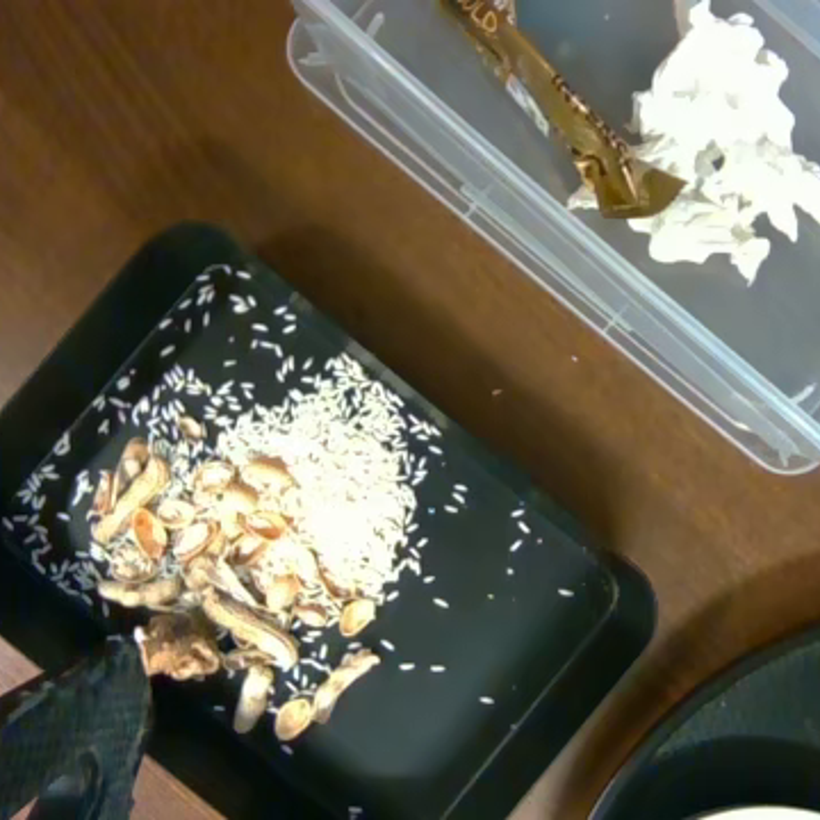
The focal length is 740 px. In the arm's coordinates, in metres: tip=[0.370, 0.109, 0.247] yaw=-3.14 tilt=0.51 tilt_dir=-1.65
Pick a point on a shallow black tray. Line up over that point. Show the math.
Shallow black tray: pixel (424, 752)
Where the gripper would land: (487, 515)
Error right in the image ≈ -0.028 m
Error up in the image ≈ -0.111 m
Image right, in the arm's axes = (cos(yaw), sin(yaw)) = (cos(-3.14), sin(-3.14)) = (-1.000, -0.002)
Image up, in the arm's axes = (-sin(yaw), cos(yaw)) = (0.002, -1.000)
Move = error right × image right + error up × image up = -0.028 × (-1.000, -0.002) + (-0.111) × (0.002, -1.000) = (0.028, 0.111) m
Target = tip + move = (0.370, 0.109) + (0.028, 0.111) = (0.398, 0.220) m
Distance to move = √(0.028² + 0.111²) = 0.114 m
Lined up already (within 0.02 m)? 0.114 ≥ 0.02, so no
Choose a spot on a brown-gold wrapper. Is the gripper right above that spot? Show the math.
Brown-gold wrapper: pixel (636, 190)
Where the gripper would land: (487, 515)
Error right in the image ≈ 0.060 m
Error up in the image ≈ 0.140 m
Image right, in the arm's axes = (cos(yaw), sin(yaw)) = (cos(-3.14), sin(-3.14)) = (-1.000, -0.002)
Image up, in the arm's axes = (-sin(yaw), cos(yaw)) = (0.002, -1.000)
Move = error right × image right + error up × image up = 0.060 × (-1.000, -0.002) + 0.140 × (0.002, -1.000) = (-0.060, -0.140) m
Target = tip + move = (0.370, 0.109) + (-0.060, -0.140) = (0.310, -0.031) m
Distance to move = √((-0.060)² + (-0.140)²) = 0.152 m
Lined up (within 0.02 m)? 0.152 ≥ 0.02, so no
